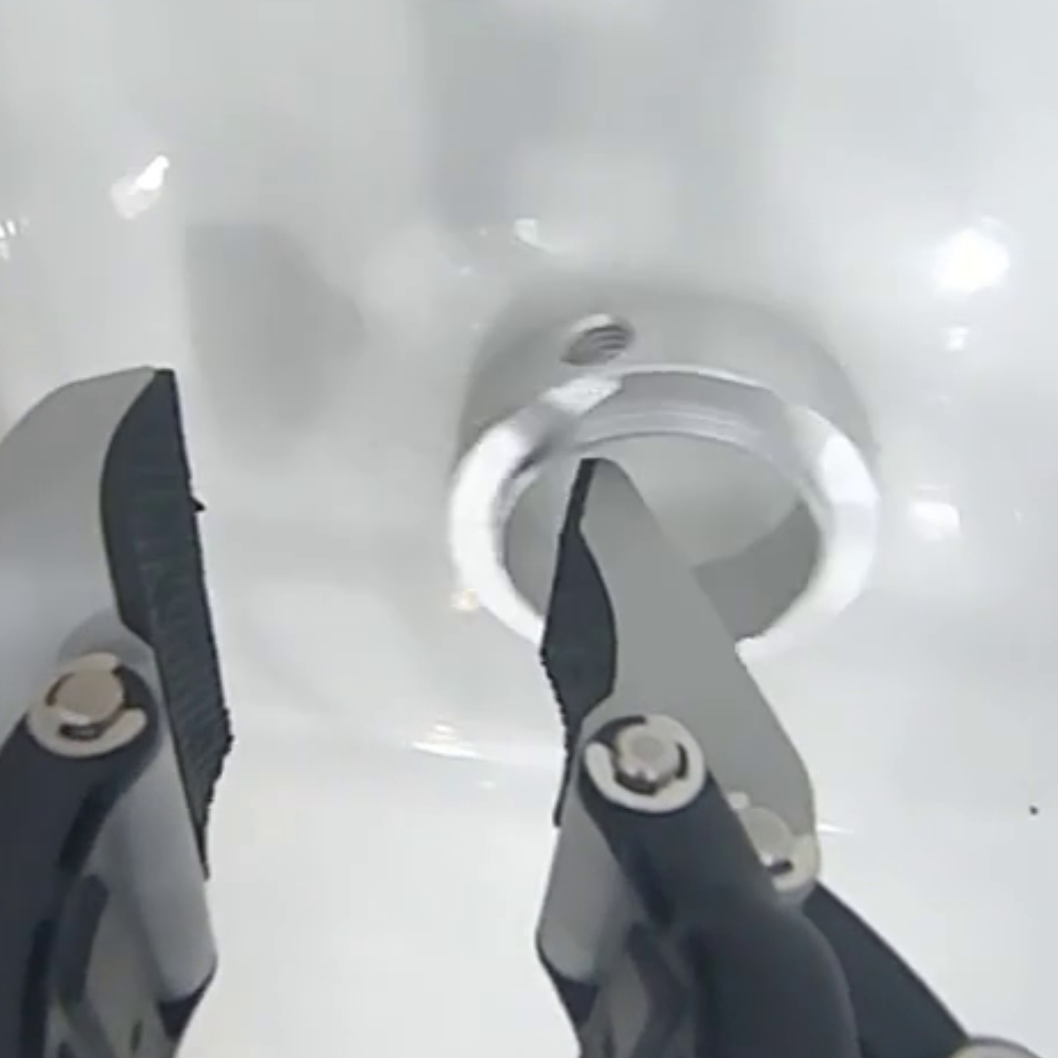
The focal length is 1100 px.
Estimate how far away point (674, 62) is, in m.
0.105
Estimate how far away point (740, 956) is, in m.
0.073
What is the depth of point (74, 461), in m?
0.109
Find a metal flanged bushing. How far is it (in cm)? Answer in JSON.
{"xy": [736, 424], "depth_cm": 12.4}
